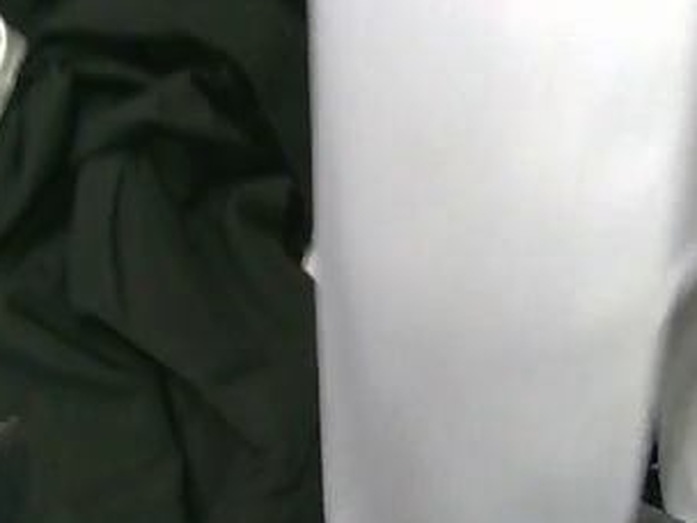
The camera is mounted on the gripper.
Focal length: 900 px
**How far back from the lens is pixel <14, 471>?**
around 0.141m

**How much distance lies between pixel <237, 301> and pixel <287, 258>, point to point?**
around 0.024m

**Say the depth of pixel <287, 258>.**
around 0.274m

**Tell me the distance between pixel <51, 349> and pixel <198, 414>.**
around 0.047m

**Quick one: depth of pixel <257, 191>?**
around 0.272m

